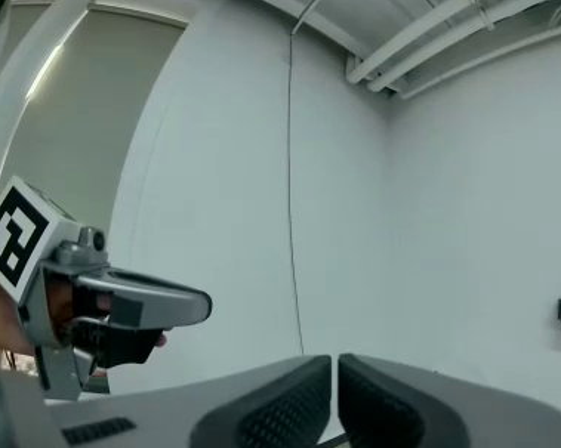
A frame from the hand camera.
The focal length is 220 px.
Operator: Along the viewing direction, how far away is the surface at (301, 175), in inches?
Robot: Approximately 46.4 in.
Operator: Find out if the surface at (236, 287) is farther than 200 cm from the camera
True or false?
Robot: false
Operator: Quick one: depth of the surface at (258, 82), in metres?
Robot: The camera is 1.148 m from the surface at (258, 82).
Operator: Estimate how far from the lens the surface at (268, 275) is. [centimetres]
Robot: The surface at (268, 275) sits about 102.9 cm away.
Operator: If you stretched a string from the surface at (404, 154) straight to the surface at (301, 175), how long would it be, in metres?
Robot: Estimated: 0.839 m.
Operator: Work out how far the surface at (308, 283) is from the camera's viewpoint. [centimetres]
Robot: Depth: 110.8 cm.
